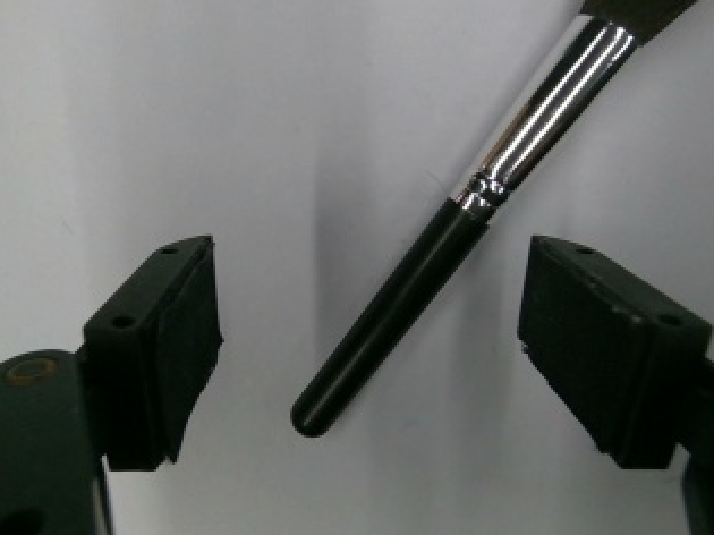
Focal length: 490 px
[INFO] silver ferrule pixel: (545, 114)
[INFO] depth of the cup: can't see any cup
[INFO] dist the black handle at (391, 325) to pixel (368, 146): 1.7 inches
